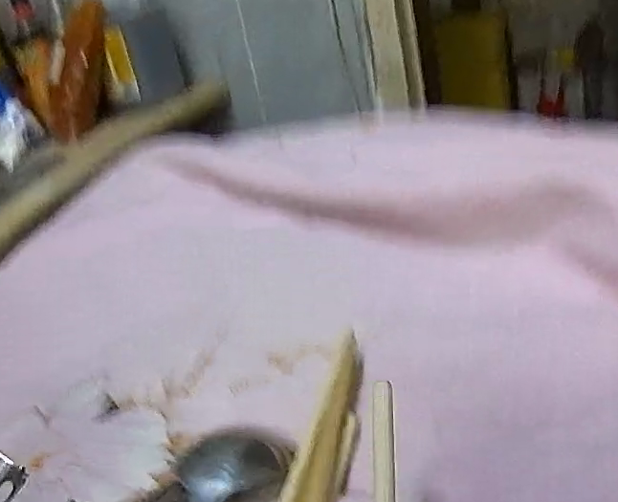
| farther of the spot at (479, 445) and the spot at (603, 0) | The spot at (603, 0). |
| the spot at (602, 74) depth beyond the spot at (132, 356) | 109 centimetres. |
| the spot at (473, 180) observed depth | 26 centimetres. |
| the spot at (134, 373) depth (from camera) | 25 centimetres. |
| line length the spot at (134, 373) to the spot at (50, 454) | 5 centimetres. |
